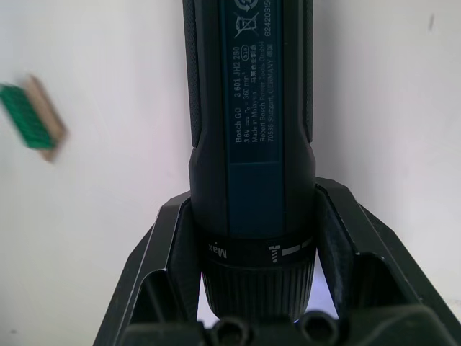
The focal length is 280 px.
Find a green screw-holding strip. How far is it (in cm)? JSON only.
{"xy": [36, 136], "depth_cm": 16.6}
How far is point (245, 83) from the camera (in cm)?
6.5
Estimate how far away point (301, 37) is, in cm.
6.6
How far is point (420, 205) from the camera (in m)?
0.10
